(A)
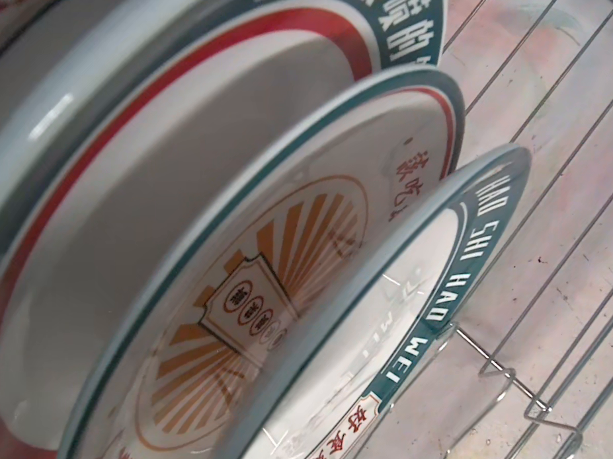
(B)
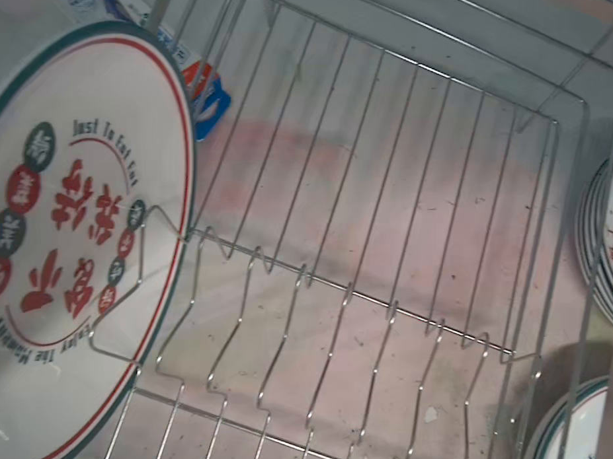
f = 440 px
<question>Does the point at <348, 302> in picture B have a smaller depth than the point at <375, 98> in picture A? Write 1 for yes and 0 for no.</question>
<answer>0</answer>
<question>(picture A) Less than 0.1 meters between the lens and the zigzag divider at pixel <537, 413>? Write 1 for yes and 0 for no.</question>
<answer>0</answer>
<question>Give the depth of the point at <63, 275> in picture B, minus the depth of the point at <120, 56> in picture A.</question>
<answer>0.126 meters</answer>
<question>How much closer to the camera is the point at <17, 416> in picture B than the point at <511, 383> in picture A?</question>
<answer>0.076 meters</answer>
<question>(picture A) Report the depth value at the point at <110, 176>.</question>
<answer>0.086 meters</answer>
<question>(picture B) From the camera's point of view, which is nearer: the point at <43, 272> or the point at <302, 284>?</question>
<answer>The point at <43, 272></answer>
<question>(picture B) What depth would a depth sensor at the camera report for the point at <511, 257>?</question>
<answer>0.375 meters</answer>
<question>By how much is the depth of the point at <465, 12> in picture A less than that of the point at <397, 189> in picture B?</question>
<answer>0.086 meters</answer>
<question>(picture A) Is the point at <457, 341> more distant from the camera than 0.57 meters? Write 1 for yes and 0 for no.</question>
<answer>0</answer>
